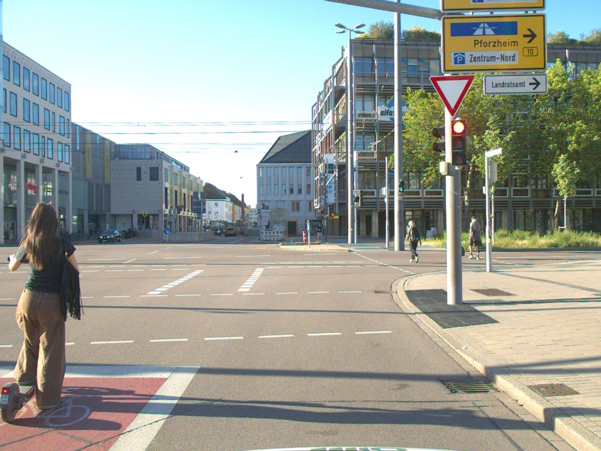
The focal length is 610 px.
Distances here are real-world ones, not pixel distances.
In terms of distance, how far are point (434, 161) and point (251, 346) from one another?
60.9 metres

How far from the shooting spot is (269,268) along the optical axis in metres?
19.8

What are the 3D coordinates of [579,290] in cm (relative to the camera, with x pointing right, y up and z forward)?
(596, -132, 1271)

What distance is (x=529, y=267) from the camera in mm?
19728

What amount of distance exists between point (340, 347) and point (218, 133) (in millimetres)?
30448

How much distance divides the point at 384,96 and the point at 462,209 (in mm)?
15868

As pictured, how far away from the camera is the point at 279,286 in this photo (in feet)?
47.5

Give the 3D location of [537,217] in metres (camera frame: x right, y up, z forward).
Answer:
(29.10, 0.91, 73.28)

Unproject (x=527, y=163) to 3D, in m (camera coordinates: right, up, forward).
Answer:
(22.32, 5.84, 58.83)

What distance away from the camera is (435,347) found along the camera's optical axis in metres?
7.47

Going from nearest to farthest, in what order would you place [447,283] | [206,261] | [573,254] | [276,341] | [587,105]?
[276,341], [447,283], [206,261], [573,254], [587,105]

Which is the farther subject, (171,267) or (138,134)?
(138,134)

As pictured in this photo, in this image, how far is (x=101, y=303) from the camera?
37.7ft

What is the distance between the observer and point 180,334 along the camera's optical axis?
840cm

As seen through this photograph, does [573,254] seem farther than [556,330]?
Yes

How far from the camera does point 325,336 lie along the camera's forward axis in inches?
321

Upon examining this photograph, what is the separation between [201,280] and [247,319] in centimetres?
654

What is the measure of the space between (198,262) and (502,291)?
12997 millimetres

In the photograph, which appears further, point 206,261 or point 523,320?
point 206,261

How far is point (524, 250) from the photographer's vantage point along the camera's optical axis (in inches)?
1140

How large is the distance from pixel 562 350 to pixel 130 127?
99.8ft

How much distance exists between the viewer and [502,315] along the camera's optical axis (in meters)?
9.49

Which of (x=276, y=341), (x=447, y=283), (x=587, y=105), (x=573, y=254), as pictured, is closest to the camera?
(x=276, y=341)
